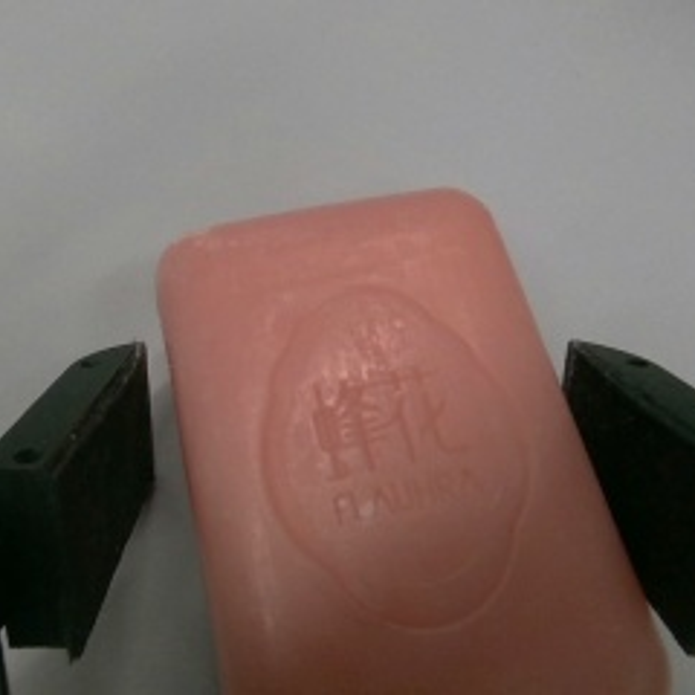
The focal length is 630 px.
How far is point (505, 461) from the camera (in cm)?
7.7
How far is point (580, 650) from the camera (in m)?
0.07
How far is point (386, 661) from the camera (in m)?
0.07
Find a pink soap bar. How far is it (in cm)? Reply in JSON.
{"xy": [415, 560], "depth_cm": 7.3}
